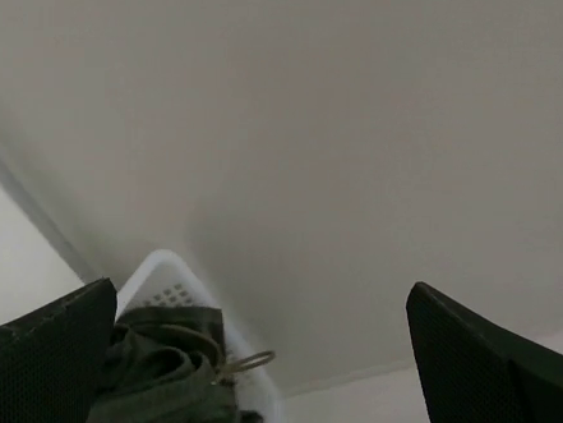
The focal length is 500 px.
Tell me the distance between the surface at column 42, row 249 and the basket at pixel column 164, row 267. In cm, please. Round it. 13
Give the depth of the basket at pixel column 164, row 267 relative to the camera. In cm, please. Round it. 51
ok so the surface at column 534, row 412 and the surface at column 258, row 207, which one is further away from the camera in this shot surface at column 258, row 207
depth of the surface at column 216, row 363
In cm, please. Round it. 55
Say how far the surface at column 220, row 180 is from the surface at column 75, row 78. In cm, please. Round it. 17
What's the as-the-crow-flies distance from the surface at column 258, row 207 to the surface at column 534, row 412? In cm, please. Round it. 43
